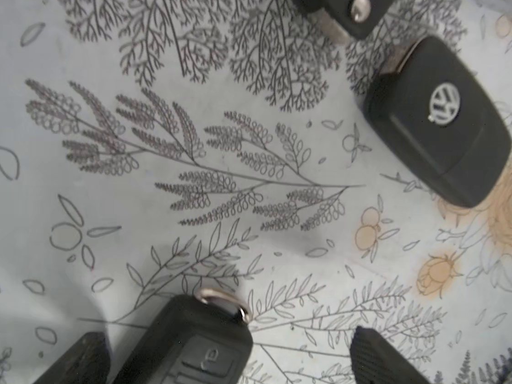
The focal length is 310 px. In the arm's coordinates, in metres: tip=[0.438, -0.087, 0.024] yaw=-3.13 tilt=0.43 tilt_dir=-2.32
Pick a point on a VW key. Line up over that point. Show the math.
VW key: at (438, 121)
Where the gripper would land: (225, 343)
Error right in the picture ≈ 0.071 m
Error up in the picture ≈ 0.063 m
Picture right, in the arm's axes = (cos(yaw), sin(yaw)) = (cos(-3.13), sin(-3.13)) = (-1.000, -0.012)
Picture up, in the arm's axes = (-sin(yaw), cos(yaw)) = (0.012, -1.000)
Move = error right × picture right + error up × picture up = 0.071 × (-1.000, -0.012) + 0.063 × (0.012, -1.000) = (-0.070, -0.064) m
Goal = tip + move = (0.438, -0.087) + (-0.070, -0.064) = (0.368, -0.151) m
Distance to move = √((-0.070)² + (-0.064)²) = 0.095 m
Lined up before moving (within 0.02 m)? 0.095 ≥ 0.02, so no
